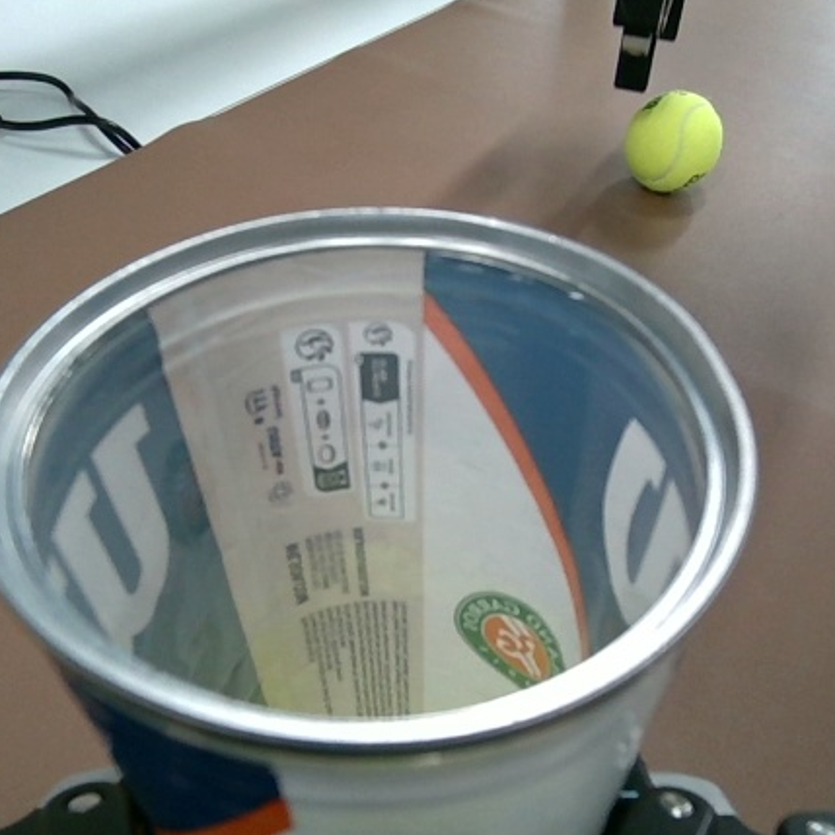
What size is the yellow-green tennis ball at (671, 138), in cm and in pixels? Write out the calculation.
Actual size: about 6.2 cm
Edges: (653, 100), (693, 182)
Size in pixels = sqrt((693 - 653)^2 + (182 - 100)^2) = 91 px
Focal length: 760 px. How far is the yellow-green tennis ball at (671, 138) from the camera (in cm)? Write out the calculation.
Depth = focal length * actual size / size in pixels = 760 * 6.2 / 91 = 51.8 cm
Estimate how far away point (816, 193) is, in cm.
56.4
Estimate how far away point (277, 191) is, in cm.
51.0
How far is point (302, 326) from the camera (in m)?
0.142
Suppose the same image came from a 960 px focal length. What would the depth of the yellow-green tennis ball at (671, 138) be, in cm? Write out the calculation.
Depth = focal length * actual size / size in pixels = 960 * 6.2 / 91 = 65.4 cm
